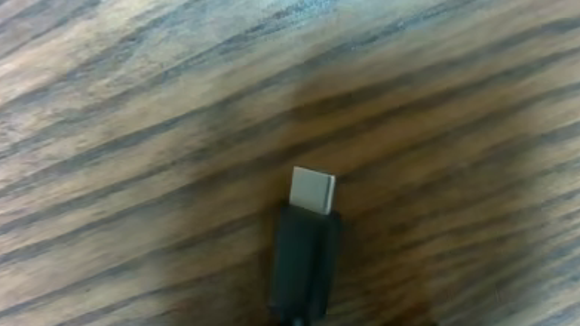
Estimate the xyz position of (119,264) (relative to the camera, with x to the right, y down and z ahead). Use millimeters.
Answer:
(-34, 21, 101)

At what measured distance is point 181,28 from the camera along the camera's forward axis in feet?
0.30

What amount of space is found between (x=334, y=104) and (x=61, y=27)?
0.05 m

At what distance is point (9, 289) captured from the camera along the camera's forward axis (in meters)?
0.10

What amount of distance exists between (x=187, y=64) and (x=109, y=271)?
4.5 centimetres

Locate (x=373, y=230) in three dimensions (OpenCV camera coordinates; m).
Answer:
(0.016, 0.013, 0.093)

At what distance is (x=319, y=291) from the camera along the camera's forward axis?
9.2cm

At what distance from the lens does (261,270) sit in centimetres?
9.8

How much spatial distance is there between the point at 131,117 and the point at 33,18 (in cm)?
2.4

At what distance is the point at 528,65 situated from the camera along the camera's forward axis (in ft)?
0.28

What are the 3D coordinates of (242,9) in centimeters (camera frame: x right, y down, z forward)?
(-0.8, -2.7, 8.9)

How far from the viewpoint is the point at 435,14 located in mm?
85

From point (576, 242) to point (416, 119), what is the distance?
4.1 centimetres

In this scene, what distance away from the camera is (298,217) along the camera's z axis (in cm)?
9.1

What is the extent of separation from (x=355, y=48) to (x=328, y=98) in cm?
1.0

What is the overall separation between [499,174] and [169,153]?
0.06 metres

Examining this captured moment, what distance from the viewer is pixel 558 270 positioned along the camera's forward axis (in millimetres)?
90

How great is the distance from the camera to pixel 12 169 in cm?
10.0
